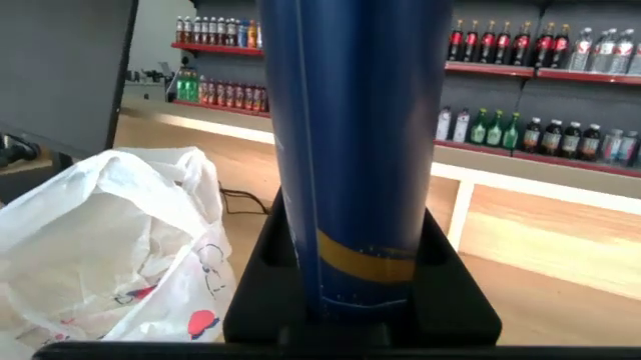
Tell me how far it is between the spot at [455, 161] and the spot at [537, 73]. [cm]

142.3cm

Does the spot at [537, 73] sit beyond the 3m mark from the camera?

no

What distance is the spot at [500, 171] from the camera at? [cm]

43.1cm

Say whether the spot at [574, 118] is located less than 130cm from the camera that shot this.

no

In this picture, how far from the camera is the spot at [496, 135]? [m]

1.681m

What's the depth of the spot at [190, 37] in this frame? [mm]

2148mm

